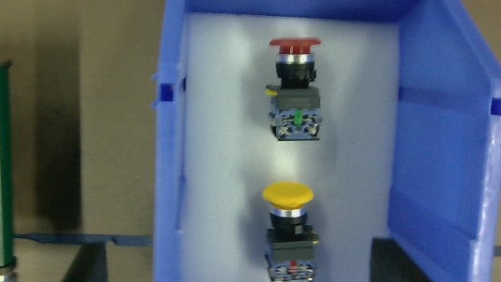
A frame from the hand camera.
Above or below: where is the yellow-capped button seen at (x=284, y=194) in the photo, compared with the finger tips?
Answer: above
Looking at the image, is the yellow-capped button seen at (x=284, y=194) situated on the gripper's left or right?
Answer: right
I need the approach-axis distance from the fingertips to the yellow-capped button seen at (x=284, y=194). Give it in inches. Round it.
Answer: 7
